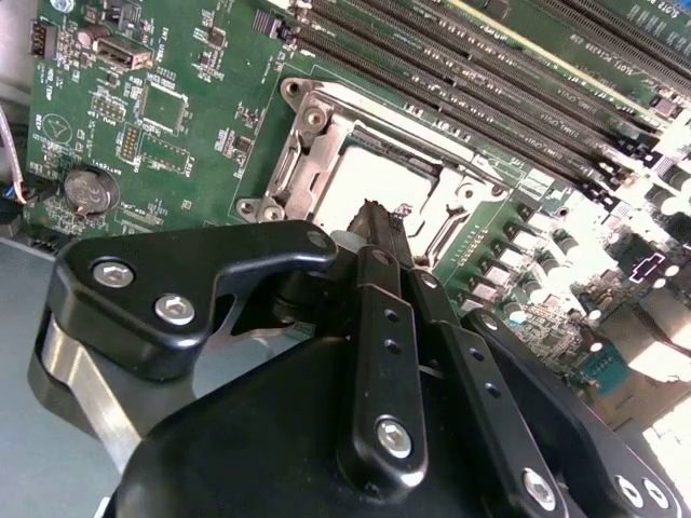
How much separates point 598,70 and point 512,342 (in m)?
0.114

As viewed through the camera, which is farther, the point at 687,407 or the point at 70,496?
the point at 687,407

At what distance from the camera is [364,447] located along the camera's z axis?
6.1 centimetres

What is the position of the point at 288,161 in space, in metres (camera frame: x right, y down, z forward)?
(-0.022, -0.039, 0.173)

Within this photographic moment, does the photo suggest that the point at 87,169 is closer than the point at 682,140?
No

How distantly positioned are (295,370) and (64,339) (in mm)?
40

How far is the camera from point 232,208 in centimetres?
19.3

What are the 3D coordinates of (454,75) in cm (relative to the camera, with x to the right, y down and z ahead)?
(4.0, -6.6, 15.5)

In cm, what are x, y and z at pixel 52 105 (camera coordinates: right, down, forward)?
(-12.0, -6.2, 17.4)

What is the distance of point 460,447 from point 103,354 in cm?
6.4

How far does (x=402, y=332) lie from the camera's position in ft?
0.293

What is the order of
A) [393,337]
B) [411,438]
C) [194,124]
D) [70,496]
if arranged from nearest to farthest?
[411,438], [393,337], [70,496], [194,124]

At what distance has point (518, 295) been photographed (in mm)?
209

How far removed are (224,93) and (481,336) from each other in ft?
0.431

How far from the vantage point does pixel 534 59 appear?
15.3 centimetres

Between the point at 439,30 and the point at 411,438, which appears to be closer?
the point at 411,438

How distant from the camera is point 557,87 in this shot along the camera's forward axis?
158 mm

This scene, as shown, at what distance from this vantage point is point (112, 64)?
0.497 feet

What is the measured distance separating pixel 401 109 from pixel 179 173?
98mm

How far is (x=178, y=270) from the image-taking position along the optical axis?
81 mm

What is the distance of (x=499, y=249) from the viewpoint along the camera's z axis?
0.634ft

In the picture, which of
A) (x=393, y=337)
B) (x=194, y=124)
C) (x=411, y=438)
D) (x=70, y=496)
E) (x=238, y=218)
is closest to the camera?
(x=411, y=438)
